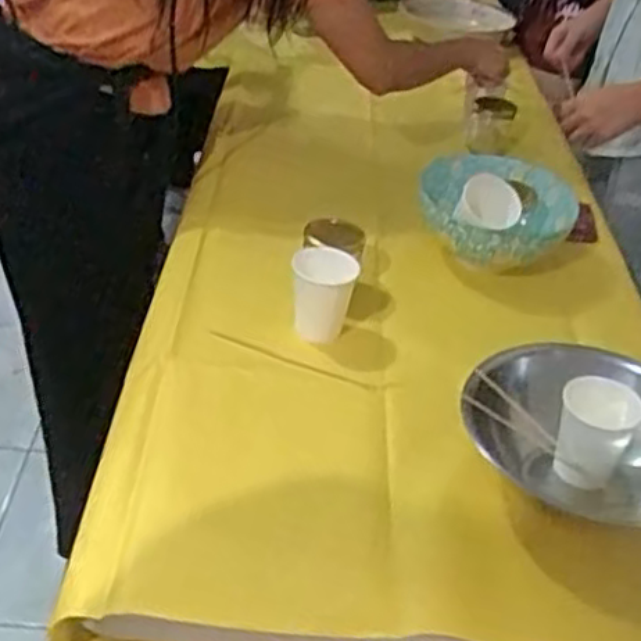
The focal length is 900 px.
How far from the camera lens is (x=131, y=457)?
2.787ft

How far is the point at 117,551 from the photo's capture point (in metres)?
0.750

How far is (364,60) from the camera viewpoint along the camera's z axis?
1183 mm

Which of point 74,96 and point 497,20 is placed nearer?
point 74,96

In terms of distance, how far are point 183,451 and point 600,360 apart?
42.3 cm

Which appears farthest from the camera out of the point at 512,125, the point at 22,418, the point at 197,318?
the point at 22,418

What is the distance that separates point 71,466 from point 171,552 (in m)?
0.585

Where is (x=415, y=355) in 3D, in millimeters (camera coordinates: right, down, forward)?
(103, 38, 978)

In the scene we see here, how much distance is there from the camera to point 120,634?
2.349 ft

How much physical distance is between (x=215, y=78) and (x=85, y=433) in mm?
657

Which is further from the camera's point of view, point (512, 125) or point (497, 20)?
point (497, 20)

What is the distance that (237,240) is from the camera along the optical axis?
1.133 metres

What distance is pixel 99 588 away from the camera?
27.95 inches

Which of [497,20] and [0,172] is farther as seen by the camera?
[497,20]

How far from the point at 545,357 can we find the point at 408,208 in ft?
1.093

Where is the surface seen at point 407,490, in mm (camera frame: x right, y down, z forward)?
(79, 154, 825)

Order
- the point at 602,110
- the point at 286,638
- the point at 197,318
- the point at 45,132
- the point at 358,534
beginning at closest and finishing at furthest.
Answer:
the point at 286,638 → the point at 358,534 → the point at 197,318 → the point at 45,132 → the point at 602,110

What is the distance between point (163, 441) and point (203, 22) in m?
0.538

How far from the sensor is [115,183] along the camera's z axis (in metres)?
1.143

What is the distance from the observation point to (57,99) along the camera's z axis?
1103 mm

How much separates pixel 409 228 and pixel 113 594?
0.648 metres

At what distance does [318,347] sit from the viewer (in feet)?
3.253

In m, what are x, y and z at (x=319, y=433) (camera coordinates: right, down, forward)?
(-0.001, 0.109, 0.873)
